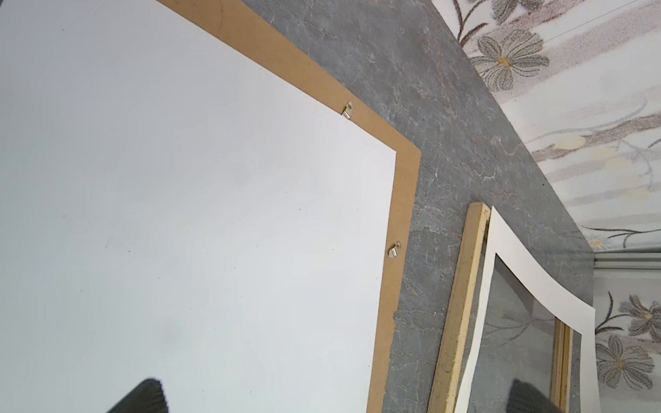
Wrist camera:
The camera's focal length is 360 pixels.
Taking depth into account, what's the distance between the surface at column 553, row 12 and the surface at column 85, row 160?
A) 31.3 centimetres
B) 53.5 centimetres
B)
does the surface at column 625, row 1 exceed 20 centimetres in distance from the camera
A) Yes
B) No
A)
How far away from the viewer does the surface at column 99, row 299 sit?
A) 30.7 centimetres
B) 19.4 centimetres
B)
Depth reading at the surface at column 553, row 12?
A) 140.7 centimetres
B) 79.2 centimetres
C) 44.6 centimetres
D) 25.1 centimetres
C)
please estimate depth for the surface at column 628, row 27
A) 23.9 centimetres
B) 43.2 centimetres
B)
Which one is farther, camera-wise: the surface at column 32, row 274 or the surface at column 565, row 113?
A) the surface at column 32, row 274
B) the surface at column 565, row 113
B)
Estimate the camera's range to the surface at column 85, row 160.
A) 11.4 centimetres
B) 19.6 centimetres
B)
What is the Euclidean distance between the surface at column 565, row 113 and the surface at column 99, row 299?
A) 630.2 centimetres
B) 138.9 centimetres
C) 65.2 centimetres
D) 295.9 centimetres
C)
